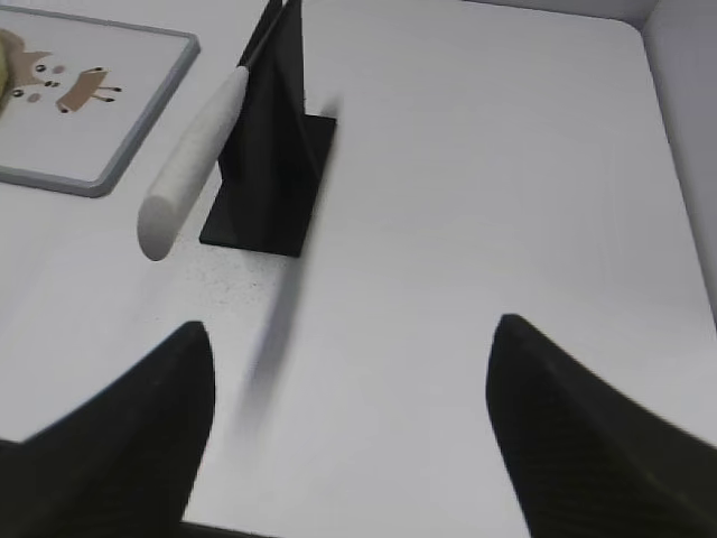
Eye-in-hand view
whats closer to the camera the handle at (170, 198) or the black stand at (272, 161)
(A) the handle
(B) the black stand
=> A
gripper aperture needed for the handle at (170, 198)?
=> 0.018 meters
